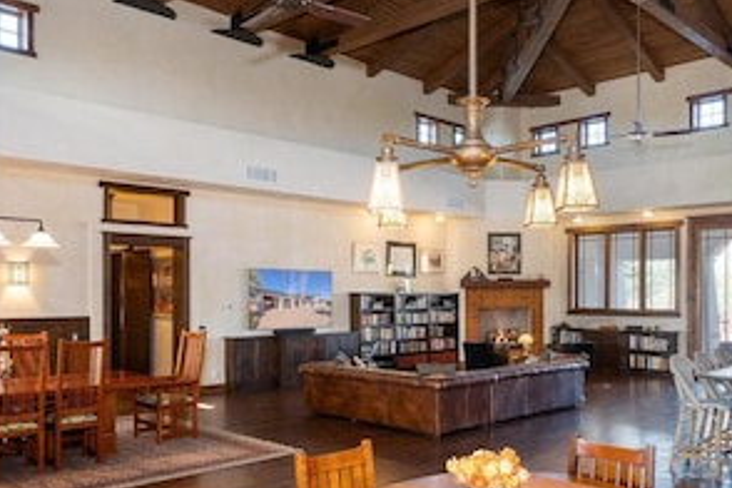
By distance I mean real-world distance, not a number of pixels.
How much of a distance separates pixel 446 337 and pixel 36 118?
7916 mm

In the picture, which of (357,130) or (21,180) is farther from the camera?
(357,130)

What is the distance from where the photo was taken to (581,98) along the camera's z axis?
13390 millimetres

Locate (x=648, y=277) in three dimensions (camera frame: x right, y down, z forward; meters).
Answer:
(5.22, 0.64, 12.48)

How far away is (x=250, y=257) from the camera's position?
1092 centimetres

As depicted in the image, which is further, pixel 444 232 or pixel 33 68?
pixel 444 232

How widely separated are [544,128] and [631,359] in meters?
4.84

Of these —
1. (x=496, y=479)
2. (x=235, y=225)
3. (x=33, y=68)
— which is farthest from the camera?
(x=235, y=225)

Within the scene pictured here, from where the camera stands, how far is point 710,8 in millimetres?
10554

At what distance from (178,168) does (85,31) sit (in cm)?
197

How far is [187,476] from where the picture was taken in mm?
5612

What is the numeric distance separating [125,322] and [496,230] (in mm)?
6985

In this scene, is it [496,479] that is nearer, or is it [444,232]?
[496,479]

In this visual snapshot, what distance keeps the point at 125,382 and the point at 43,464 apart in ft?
3.14

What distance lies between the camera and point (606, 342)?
12570 mm

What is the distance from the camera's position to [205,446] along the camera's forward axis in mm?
6620

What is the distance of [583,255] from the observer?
1348 centimetres

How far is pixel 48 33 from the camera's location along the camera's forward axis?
29.2 ft

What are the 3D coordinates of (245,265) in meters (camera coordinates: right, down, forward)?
(-1.80, 0.36, 10.86)

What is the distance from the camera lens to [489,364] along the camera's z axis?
9090mm

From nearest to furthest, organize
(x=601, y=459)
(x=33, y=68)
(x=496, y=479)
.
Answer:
(x=496, y=479) → (x=601, y=459) → (x=33, y=68)

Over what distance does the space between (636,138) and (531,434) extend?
4264mm

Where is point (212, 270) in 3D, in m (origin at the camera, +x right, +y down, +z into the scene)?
(-2.21, 0.42, 10.49)
